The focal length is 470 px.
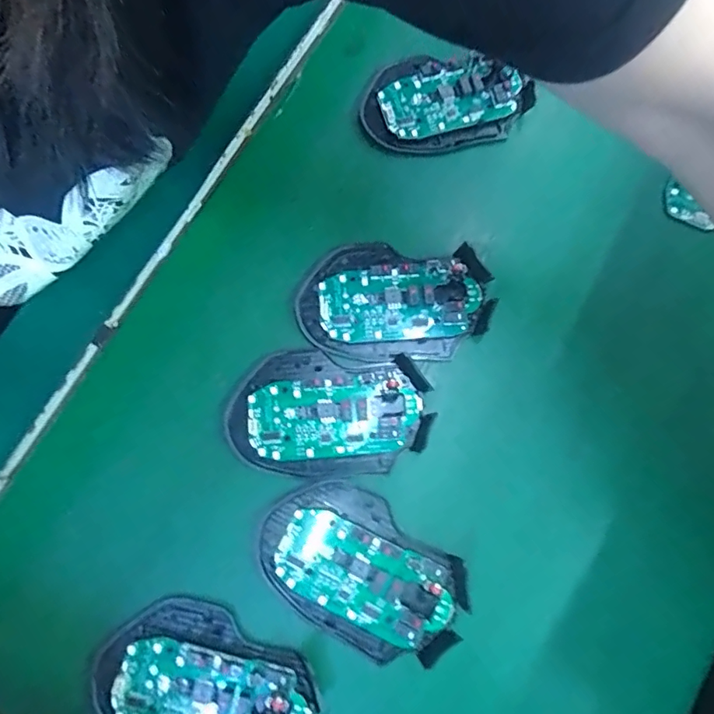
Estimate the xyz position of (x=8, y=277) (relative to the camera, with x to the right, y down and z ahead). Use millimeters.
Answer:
(-197, -45, 267)

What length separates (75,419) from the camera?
0.930ft

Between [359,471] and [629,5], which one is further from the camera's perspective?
[359,471]

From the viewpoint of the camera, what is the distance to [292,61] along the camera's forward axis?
333mm

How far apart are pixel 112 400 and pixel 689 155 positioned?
1.052 feet

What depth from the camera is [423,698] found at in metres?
0.316

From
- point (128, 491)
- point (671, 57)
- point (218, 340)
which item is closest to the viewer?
point (671, 57)

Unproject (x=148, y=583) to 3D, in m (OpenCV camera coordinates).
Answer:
(-0.117, 0.127, 0.264)

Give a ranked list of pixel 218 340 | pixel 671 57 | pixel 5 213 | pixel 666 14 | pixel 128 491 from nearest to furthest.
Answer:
pixel 666 14
pixel 671 57
pixel 5 213
pixel 128 491
pixel 218 340

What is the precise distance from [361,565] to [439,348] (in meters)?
0.131

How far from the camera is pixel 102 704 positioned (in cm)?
24.3

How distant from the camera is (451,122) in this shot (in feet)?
1.040

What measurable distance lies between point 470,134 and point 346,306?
149mm

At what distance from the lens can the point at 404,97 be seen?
1.040ft

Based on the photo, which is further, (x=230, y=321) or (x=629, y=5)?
(x=230, y=321)

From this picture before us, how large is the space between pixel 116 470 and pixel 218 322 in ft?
0.362

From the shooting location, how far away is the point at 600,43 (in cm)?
14.7

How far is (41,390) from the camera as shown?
314 millimetres

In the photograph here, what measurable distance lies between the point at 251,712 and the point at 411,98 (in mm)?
374

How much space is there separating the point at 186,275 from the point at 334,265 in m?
0.102

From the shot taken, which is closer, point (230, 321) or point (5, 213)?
point (5, 213)

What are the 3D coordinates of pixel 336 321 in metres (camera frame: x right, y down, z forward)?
(-0.012, -0.021, 0.285)

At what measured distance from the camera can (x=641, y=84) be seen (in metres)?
0.164
